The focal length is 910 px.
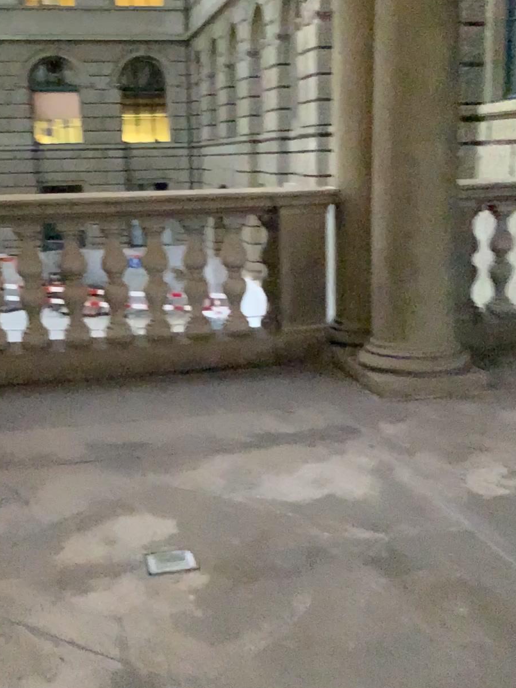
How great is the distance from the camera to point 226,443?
386 cm

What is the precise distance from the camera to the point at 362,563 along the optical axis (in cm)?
271

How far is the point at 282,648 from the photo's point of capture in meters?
2.23

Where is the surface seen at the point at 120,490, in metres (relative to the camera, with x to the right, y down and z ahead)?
(-0.51, 0.54, 3.35)

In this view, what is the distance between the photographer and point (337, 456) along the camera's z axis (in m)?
3.67

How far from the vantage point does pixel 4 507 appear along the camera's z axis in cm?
319

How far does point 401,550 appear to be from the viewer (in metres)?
2.79

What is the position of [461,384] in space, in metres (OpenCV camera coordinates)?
(1.03, 0.20, 4.60)

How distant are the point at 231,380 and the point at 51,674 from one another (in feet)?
9.24

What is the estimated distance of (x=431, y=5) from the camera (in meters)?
4.16

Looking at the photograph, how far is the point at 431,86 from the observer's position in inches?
167

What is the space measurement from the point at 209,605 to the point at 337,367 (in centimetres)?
267

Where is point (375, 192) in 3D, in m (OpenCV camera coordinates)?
(0.58, -0.75, 4.48)

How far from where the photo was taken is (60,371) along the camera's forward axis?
4.86m
